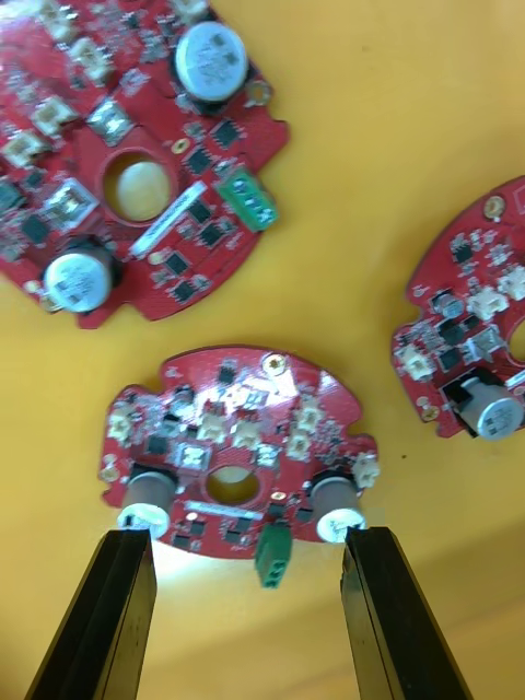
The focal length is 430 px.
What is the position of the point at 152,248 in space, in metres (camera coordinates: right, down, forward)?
(-0.030, -0.027, 0.128)

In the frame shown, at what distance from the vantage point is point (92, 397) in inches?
5.68

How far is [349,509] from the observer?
13.3 cm

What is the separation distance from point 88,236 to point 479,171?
0.121m

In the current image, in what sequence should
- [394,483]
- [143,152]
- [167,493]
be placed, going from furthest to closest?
[394,483] → [167,493] → [143,152]

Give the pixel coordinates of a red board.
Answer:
(234, 458)

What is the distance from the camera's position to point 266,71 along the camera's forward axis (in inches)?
4.75

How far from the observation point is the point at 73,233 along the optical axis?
0.122 meters

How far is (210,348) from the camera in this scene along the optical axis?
5.08 inches

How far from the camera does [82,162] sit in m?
0.116

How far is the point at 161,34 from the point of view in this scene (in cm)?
10.8

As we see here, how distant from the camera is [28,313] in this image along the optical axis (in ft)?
0.441

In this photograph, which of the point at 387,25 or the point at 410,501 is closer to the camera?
the point at 387,25

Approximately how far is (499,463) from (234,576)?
0.113 meters

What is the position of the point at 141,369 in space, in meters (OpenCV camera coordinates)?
(-0.037, 0.010, 0.143)

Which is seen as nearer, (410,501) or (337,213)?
(337,213)

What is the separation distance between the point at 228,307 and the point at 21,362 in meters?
0.070

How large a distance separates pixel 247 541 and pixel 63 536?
0.226 feet
